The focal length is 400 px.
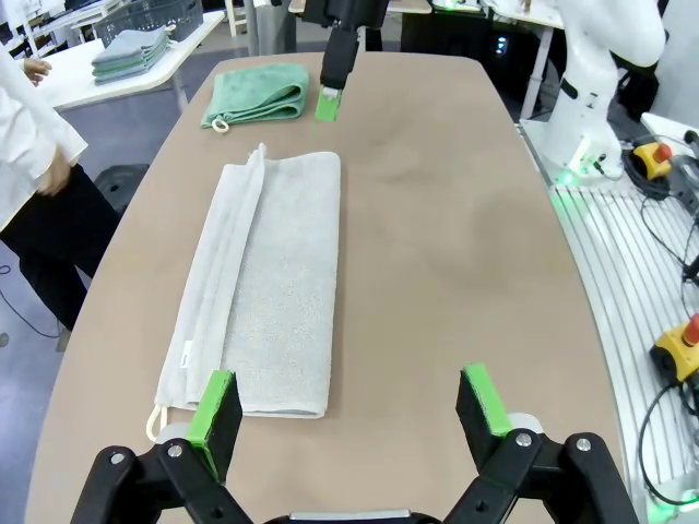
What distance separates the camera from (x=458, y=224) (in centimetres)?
47.2

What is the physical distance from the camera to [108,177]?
1298mm

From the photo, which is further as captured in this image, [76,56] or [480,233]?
[76,56]

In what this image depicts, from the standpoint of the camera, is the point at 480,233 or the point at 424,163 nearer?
the point at 480,233

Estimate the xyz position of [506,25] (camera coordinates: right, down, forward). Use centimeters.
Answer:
(102.3, -157.7, 209.1)

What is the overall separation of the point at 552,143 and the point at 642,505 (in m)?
0.70

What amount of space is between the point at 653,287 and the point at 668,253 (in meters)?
0.12

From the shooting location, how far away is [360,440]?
320mm

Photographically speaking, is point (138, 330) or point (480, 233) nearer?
point (138, 330)

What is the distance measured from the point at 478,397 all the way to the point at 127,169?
1.55 metres

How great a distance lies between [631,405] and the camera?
0.45m

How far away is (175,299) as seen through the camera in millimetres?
411

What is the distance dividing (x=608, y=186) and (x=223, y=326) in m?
0.80

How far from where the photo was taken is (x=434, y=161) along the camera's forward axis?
0.55 meters

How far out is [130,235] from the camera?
0.47 metres

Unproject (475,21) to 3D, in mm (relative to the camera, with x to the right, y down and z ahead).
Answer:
(577, -1122, 1490)

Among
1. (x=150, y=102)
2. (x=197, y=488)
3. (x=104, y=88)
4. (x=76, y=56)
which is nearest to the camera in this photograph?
(x=197, y=488)

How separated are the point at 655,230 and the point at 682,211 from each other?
160 mm

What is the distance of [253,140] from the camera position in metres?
0.59

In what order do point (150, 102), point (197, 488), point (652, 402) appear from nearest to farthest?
1. point (197, 488)
2. point (652, 402)
3. point (150, 102)

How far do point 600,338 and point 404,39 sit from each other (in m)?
1.65

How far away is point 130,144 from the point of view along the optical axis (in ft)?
7.20

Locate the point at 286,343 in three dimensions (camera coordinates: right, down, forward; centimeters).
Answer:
(-6.0, 7.2, 37.5)
